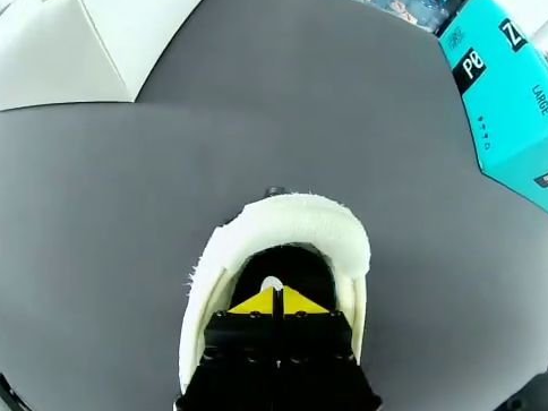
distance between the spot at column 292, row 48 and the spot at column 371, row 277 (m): 0.25
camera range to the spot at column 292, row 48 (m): 0.22
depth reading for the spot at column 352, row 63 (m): 0.23
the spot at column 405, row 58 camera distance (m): 0.25
